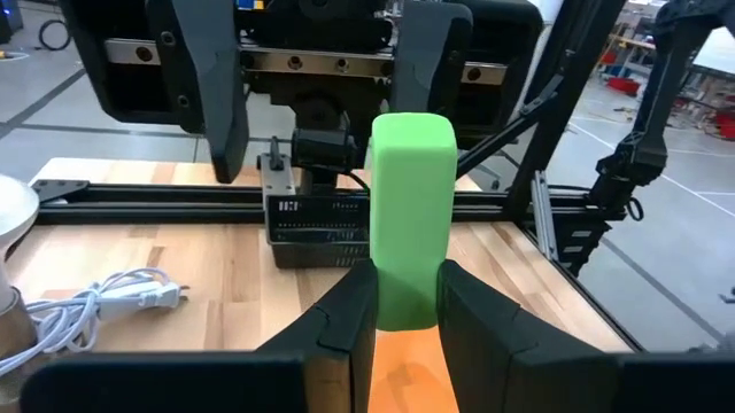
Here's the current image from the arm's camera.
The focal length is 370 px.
Query: Farther one, point (396, 321) or point (187, 121)?
Result: Farther: point (187, 121)
Query: Farther one, point (450, 360) or point (223, 199)?
Result: Farther: point (223, 199)
Query: Farther one, point (45, 137) or point (418, 239)?
Result: Farther: point (45, 137)
